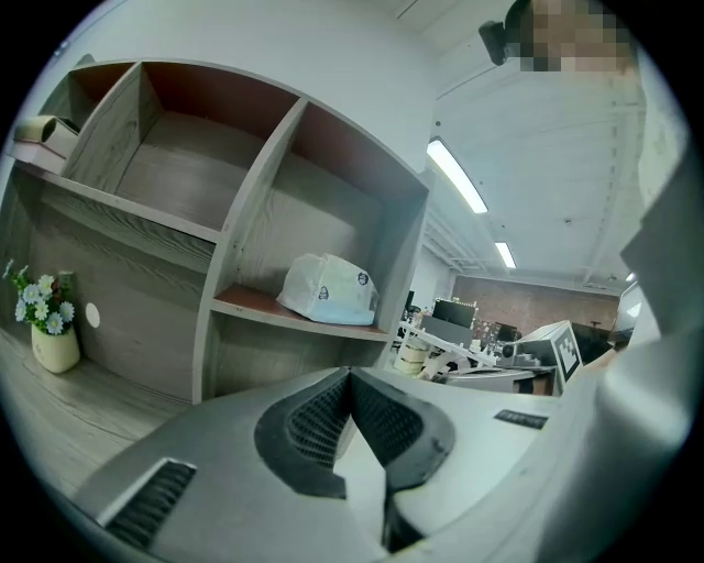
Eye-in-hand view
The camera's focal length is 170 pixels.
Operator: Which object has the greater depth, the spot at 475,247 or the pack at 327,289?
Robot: the spot at 475,247
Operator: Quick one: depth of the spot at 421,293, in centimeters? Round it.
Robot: 406 cm
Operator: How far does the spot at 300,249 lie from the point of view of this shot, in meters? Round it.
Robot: 0.30 m
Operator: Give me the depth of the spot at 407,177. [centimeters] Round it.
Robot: 26 cm
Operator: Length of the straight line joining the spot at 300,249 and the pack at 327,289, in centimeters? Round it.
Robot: 13 cm
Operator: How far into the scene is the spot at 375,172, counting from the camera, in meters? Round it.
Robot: 0.27 m
